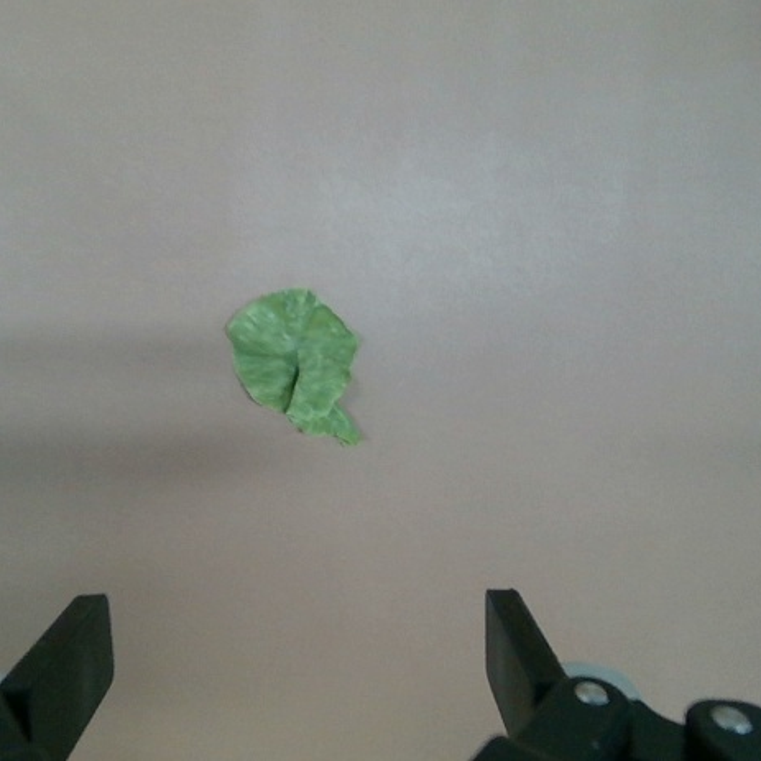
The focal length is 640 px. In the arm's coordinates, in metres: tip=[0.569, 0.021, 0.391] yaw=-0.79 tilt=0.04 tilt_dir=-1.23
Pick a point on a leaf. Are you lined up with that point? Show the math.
Leaf: at (293, 345)
Spot straight below the gripper: (309, 381)
Offset right in the image ≈ -0.014 m
Offset up in the image ≈ 0.030 m
Image right, in the arm's axes = (cos(yaw), sin(yaw)) = (cos(-0.79), sin(-0.79)) = (0.704, -0.710)
Image up, in the arm's axes = (-sin(yaw), cos(yaw)) = (0.710, 0.704)
Move = offset right × image right + offset up × image up = -0.014 × (0.704, -0.710) + 0.030 × (0.710, 0.704) = (0.011, 0.031) m
New position = tip + move = (0.569, 0.021) + (0.011, 0.031) = (0.580, 0.052) m
Distance to move = √(0.011² + 0.031²) = 0.033 m
Lined up (within 0.02 m)? 0.033 ≥ 0.02, so no
